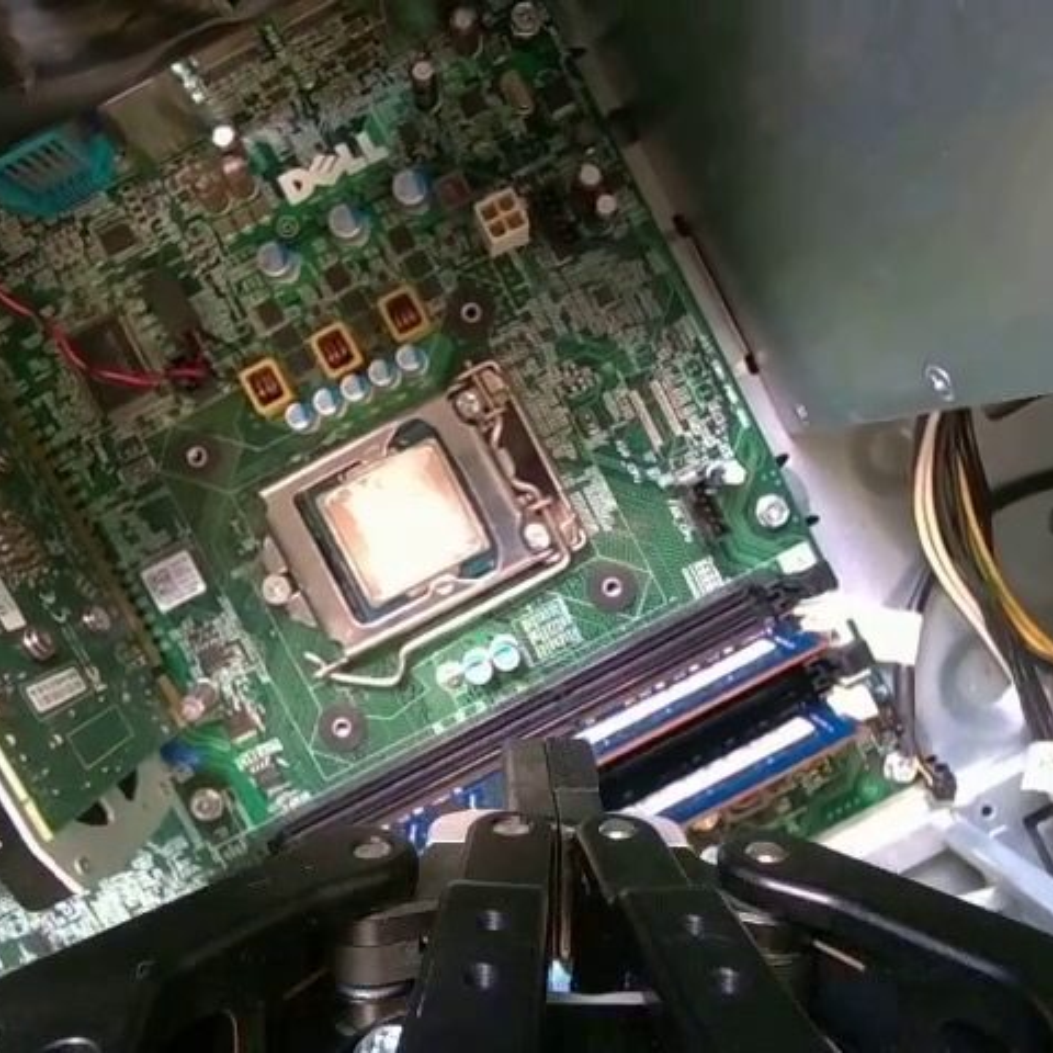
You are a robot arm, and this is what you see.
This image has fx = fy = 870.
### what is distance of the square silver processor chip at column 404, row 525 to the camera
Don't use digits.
Twenty-one centimetres

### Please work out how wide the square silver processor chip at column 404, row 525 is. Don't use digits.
Three centimetres

